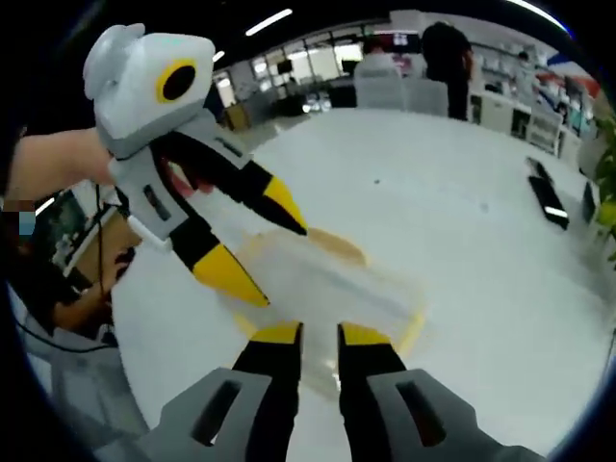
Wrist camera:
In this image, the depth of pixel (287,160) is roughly 53 cm.
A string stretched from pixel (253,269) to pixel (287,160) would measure 35 cm.
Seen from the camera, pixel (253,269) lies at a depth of 29 cm.
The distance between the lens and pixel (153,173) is 9 cm.
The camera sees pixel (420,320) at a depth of 19 cm.
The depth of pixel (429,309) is 19 cm.
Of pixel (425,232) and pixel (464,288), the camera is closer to pixel (464,288).
